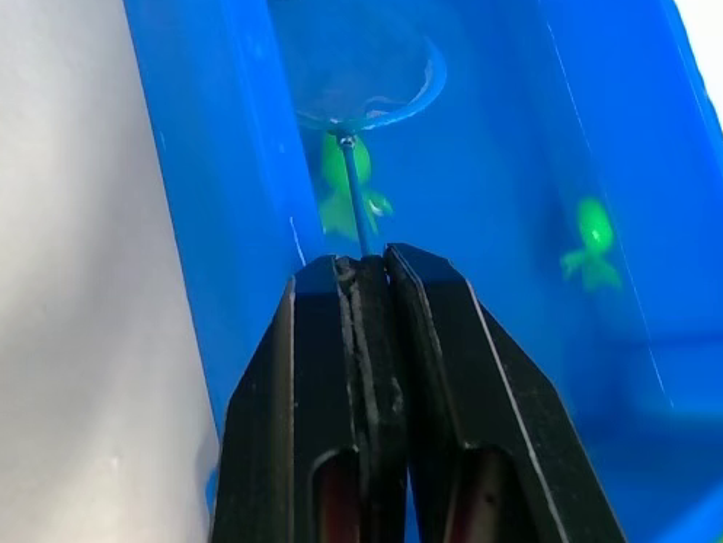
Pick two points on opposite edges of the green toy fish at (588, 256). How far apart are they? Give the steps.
True span ≈ 3.7 cm
Edge pixels: (580, 202), (593, 288)
Span in pixels = sqrt((593 - 580)^2 + (288 - 202)^2) = 87 px
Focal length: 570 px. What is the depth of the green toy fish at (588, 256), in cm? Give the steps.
Distance from the camera = focal length * true span / span in pixels = 570 * 3.7 / 87 = 24.2 cm
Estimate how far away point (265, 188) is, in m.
0.11
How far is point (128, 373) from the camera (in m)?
0.15
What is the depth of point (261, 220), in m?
0.11
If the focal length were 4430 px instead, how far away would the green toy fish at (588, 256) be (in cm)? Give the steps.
Distance from the camera = focal length * true span / span in pixels = 4430 * 3.7 / 87 = 188.4 cm
